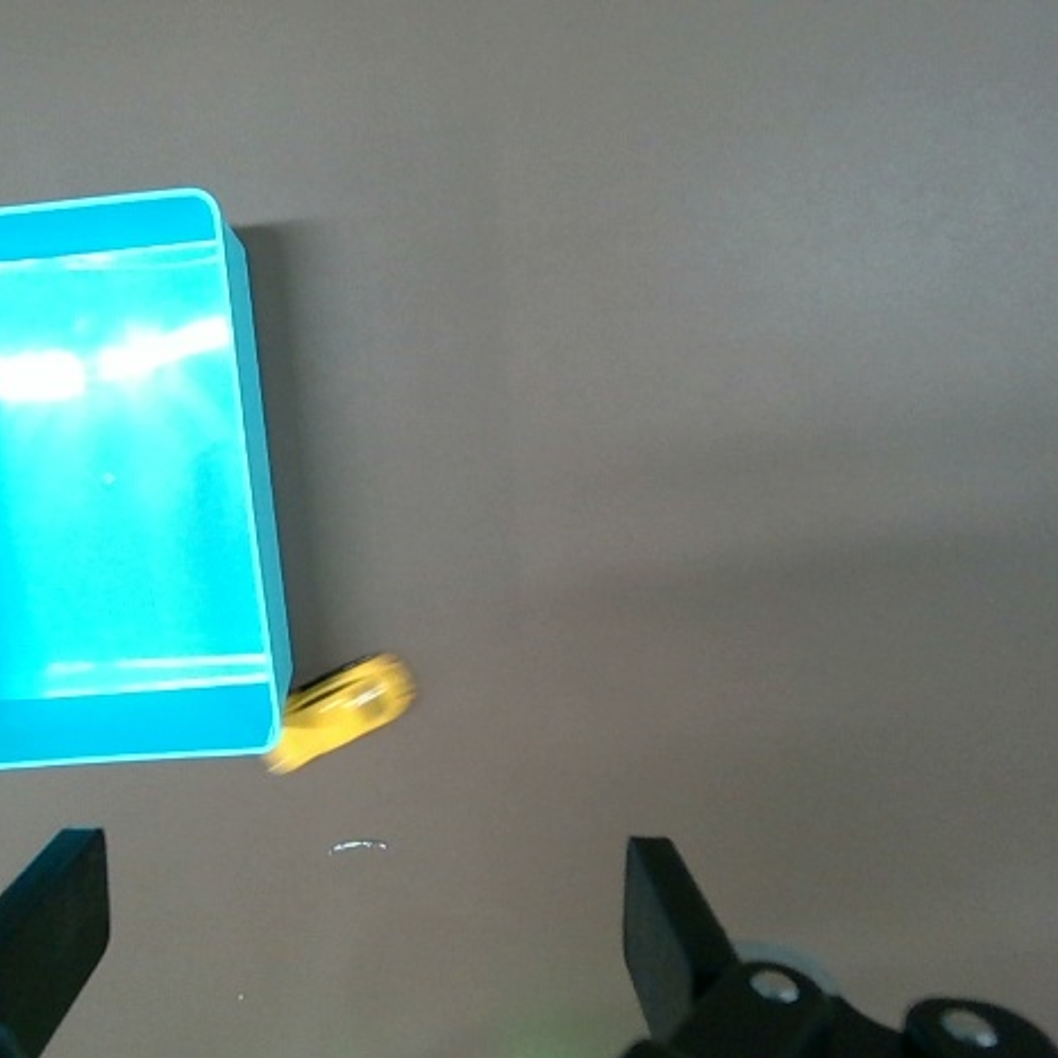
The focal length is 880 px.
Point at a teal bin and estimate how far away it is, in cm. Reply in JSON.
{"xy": [35, 373], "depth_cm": 58.2}
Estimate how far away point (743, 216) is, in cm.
54.9
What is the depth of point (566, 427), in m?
0.579
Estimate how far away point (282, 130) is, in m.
0.546
